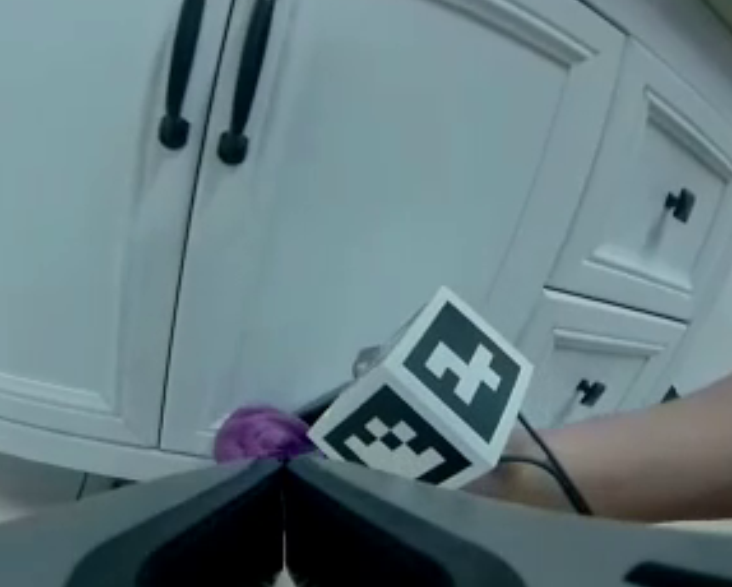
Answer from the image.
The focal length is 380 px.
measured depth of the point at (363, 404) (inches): 6.7
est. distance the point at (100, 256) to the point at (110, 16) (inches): 6.0
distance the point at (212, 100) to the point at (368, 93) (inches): 3.8
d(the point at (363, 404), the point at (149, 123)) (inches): 7.8
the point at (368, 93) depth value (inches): 8.9
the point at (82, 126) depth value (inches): 7.1
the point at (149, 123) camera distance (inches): 7.6
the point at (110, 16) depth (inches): 6.3
